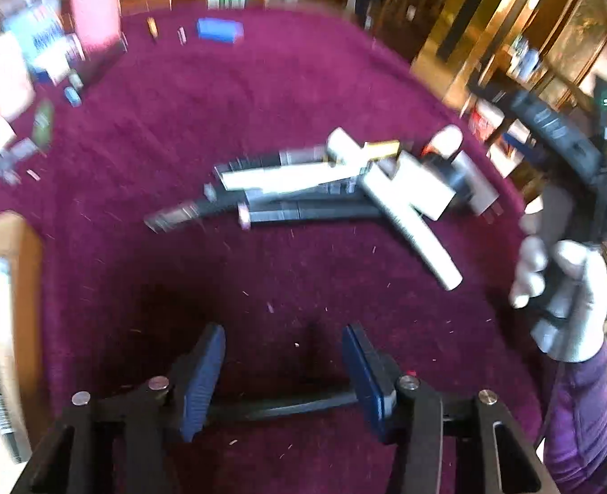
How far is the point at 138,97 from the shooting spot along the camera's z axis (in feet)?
0.710

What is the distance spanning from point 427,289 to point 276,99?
0.228 m

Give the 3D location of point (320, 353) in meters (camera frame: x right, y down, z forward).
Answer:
(0.010, 0.061, 0.151)

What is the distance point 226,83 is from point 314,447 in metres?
0.328

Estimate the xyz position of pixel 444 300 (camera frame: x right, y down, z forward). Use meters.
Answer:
(0.109, 0.040, 0.191)

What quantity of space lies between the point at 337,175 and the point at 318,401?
0.471 ft

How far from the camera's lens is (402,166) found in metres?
0.210

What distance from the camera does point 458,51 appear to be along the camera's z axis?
1.405 metres

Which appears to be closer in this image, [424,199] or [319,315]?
[319,315]

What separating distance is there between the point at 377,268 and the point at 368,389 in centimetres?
11.9

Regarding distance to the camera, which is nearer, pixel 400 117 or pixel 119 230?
pixel 119 230

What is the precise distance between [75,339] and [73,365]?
0.016 meters

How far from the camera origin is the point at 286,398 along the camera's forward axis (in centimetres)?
13.0

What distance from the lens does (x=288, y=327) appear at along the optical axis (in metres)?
0.154

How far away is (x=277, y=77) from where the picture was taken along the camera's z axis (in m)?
0.280

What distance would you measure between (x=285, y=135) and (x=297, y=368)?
0.187 metres

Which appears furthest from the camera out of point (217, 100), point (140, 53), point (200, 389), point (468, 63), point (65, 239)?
point (468, 63)

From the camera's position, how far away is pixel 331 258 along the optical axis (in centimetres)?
18.2

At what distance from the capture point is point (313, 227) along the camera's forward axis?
0.190 metres

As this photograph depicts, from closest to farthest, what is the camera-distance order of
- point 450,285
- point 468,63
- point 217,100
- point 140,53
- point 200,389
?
1. point 200,389
2. point 450,285
3. point 217,100
4. point 140,53
5. point 468,63

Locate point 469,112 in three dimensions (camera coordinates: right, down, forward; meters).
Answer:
(1.441, -1.150, 1.852)

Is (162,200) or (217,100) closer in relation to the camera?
(162,200)

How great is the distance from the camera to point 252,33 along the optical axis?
1.129ft
